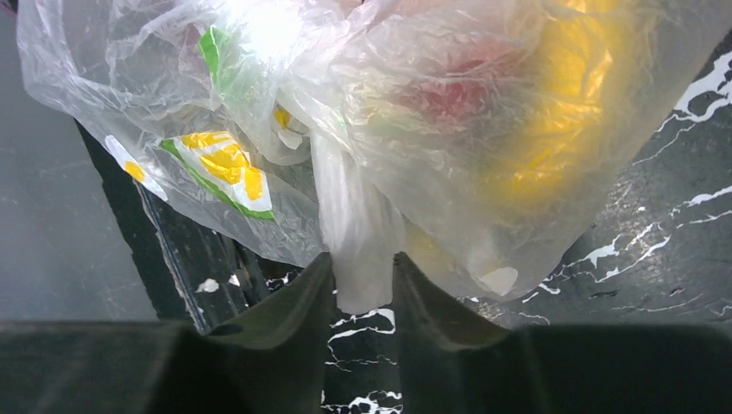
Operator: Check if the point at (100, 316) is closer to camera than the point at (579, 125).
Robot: No.
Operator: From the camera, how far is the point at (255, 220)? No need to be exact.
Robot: Approximately 7 in.
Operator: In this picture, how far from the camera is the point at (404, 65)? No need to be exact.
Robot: Approximately 5 in.
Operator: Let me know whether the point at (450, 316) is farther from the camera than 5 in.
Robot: No.
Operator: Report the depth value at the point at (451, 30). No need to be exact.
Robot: Approximately 5 in.
